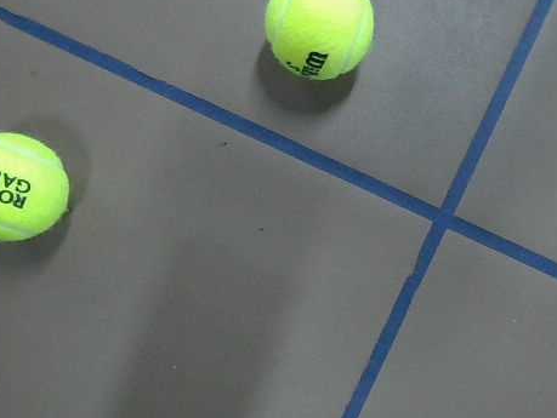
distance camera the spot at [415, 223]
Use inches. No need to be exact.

Roughly 15 in.

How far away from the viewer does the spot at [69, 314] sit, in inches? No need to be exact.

Roughly 16 in.

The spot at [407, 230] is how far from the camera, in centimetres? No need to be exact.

Roughly 38 cm.

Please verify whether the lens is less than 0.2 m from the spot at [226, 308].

No.

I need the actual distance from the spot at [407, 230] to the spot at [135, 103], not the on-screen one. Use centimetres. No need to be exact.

Roughly 21 cm.

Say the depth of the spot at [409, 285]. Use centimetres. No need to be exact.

Roughly 38 cm.

